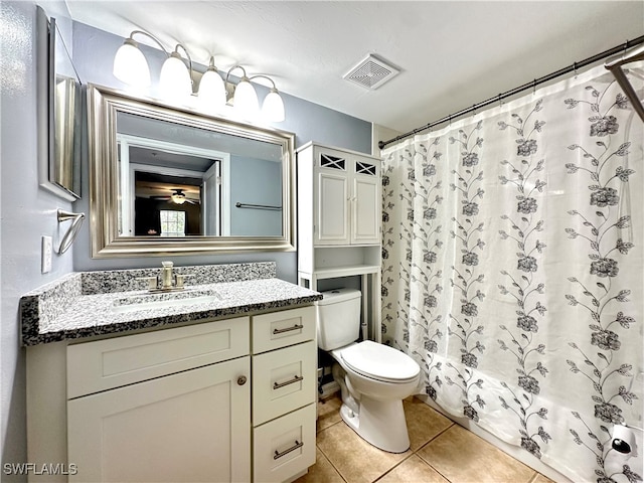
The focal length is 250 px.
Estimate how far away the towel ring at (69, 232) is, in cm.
93.2
